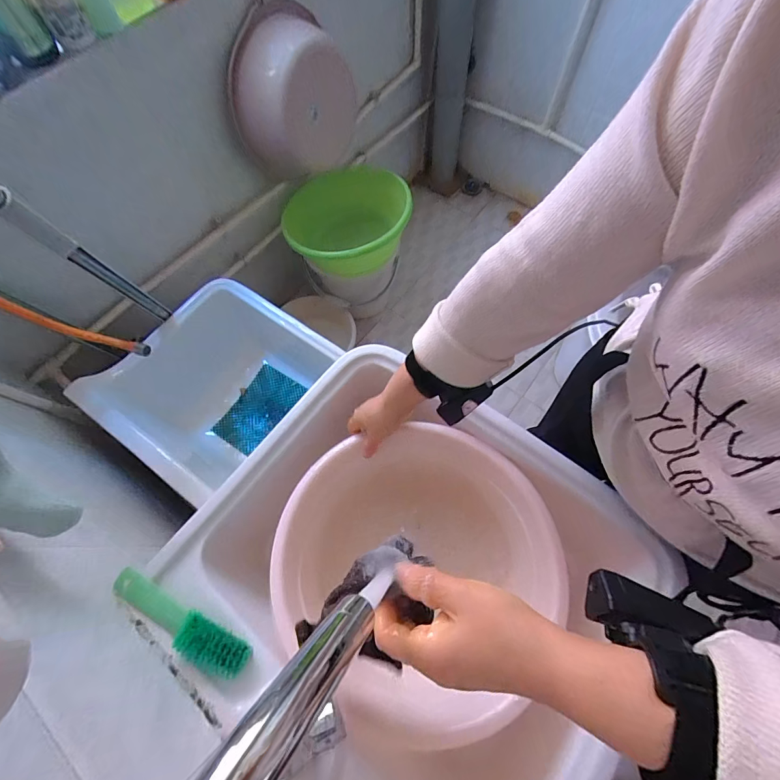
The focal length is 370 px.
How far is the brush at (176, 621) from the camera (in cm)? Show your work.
Opposite edges: (113, 583), (245, 668)
Actual size across the line of sight ≈ 18.4 cm
Size in the image = √((245 - 113)² + (668 - 583)²) = 157 px
Distance = focal length × actual size / size in the image = 370 × 18.4 / 157 = 43.4 cm
